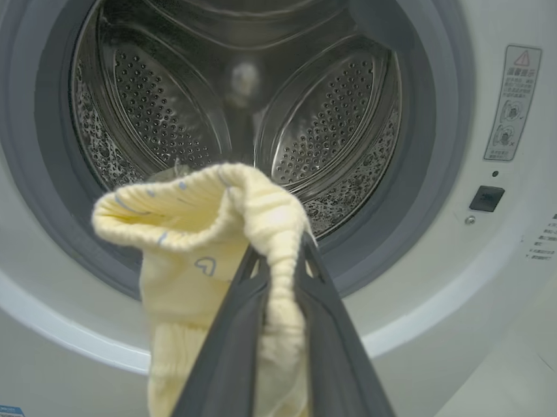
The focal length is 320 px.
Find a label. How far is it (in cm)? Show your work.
Location: (522, 61)
Edge pixels: (501, 160), (525, 47)
Size in the image = sqrt((525 - 501)^2 + (160 - 47)^2) = 116 px
True size: about 8.3 cm
Distance = focal length * true size / size in the image = 320 * 8.3 / 116 = 22.9 cm
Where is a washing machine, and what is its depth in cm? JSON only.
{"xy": [447, 95], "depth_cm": 21.4}
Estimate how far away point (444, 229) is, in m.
0.28
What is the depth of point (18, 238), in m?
0.25
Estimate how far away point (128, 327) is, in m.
0.32
